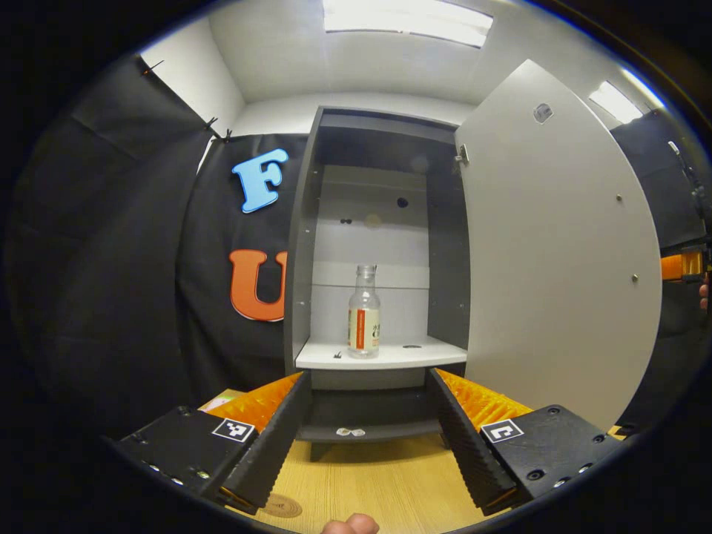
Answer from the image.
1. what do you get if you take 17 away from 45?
28
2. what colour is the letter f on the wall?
light blue
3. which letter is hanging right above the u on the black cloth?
the letter f
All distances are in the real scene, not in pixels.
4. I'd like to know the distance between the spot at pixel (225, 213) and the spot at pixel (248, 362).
~669 millimetres
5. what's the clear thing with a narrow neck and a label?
a glass bottle
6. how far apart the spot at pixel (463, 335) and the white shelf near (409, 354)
~122 millimetres
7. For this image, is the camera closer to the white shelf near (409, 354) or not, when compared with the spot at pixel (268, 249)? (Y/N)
Y
